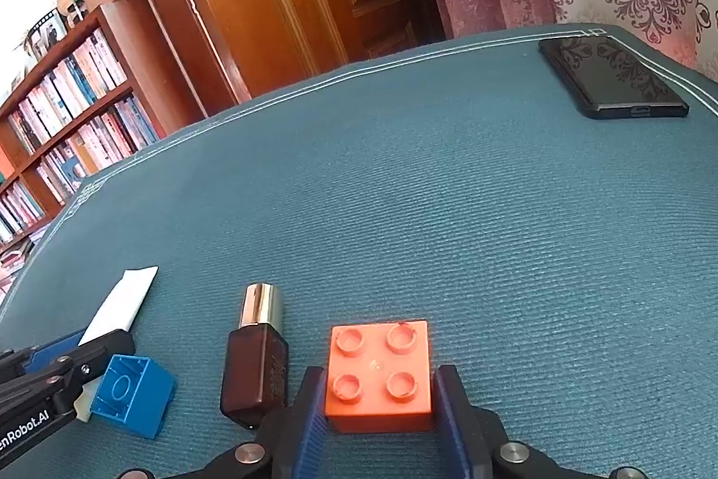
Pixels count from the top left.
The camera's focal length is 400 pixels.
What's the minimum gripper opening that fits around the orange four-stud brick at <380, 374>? 3.1 centimetres
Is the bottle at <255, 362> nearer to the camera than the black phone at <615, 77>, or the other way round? The bottle, I think.
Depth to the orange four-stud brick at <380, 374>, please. 11.6 centimetres, roughly.
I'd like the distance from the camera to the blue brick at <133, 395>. 14.0 centimetres, roughly.
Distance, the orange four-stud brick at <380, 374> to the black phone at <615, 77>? Somewhere around 26.6 centimetres.
